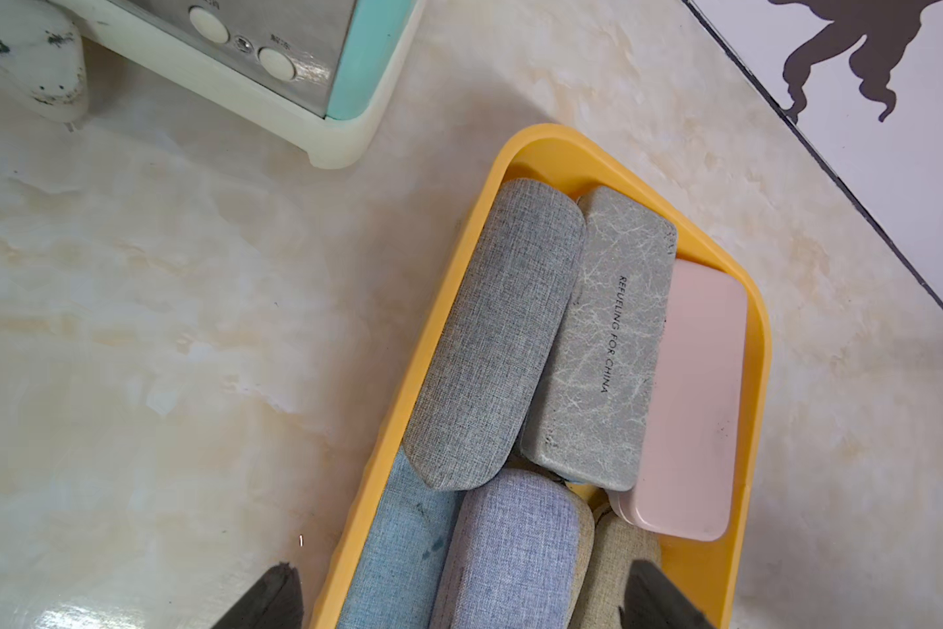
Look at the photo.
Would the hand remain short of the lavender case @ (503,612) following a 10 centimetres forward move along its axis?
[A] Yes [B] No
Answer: B
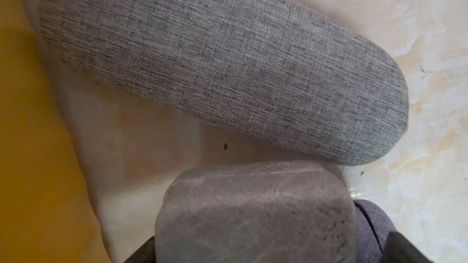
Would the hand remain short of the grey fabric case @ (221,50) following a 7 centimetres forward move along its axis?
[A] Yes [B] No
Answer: B
